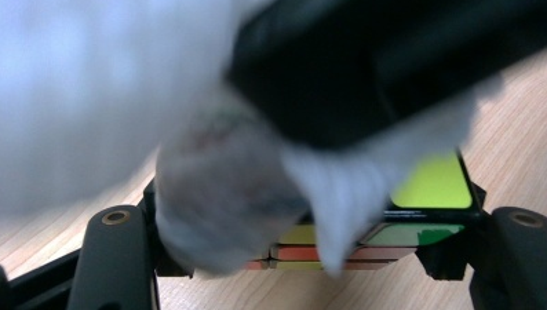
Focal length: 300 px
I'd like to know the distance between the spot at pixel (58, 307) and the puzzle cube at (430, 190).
0.082 meters

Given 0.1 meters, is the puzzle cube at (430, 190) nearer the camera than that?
Yes

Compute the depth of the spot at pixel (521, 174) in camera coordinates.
0.145 meters

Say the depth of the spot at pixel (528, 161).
0.148 meters

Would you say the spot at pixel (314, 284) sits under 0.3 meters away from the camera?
Yes

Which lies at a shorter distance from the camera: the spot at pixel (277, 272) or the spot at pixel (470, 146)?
The spot at pixel (277, 272)

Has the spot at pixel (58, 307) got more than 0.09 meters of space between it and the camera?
No

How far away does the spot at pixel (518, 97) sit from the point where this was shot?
0.169 meters

